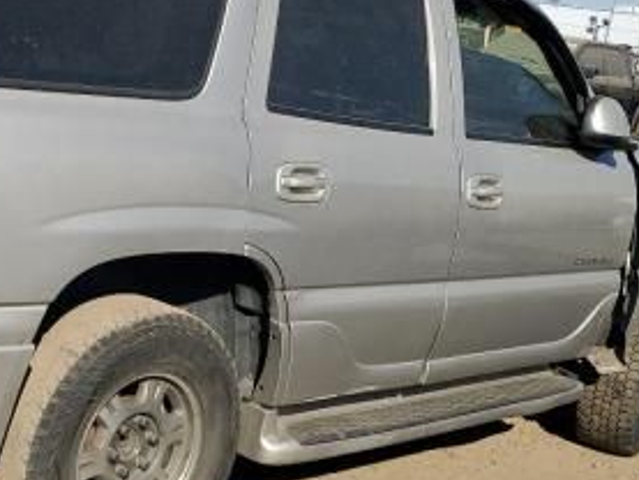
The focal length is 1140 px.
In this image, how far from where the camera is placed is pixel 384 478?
192 inches

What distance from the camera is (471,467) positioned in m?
5.28

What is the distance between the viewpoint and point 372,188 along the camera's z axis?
3831 mm

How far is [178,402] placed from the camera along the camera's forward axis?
3516 mm

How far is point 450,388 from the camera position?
4641mm

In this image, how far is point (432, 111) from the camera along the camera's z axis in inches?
164

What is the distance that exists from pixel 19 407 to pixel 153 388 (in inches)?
19.0

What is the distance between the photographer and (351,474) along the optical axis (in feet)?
15.9

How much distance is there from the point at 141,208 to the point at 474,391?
205 cm

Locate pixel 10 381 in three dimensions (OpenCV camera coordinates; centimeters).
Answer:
(-83, 38, 297)

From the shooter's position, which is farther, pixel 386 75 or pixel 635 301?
pixel 635 301

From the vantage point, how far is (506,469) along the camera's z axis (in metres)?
5.35

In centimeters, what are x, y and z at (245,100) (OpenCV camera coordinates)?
(-22, -42, 345)

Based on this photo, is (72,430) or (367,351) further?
(367,351)

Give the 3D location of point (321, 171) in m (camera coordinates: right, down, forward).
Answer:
(0.00, -0.21, 3.65)

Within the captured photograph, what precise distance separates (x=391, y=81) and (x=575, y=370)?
2.15 metres

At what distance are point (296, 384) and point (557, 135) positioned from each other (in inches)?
66.3

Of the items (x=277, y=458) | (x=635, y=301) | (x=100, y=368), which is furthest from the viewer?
(x=635, y=301)

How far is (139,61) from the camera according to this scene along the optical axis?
3.20 m

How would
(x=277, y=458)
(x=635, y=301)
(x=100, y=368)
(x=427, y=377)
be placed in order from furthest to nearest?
1. (x=635, y=301)
2. (x=427, y=377)
3. (x=277, y=458)
4. (x=100, y=368)

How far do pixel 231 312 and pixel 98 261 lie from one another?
828 mm

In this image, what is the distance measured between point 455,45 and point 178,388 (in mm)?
1716

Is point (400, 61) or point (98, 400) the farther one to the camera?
point (400, 61)
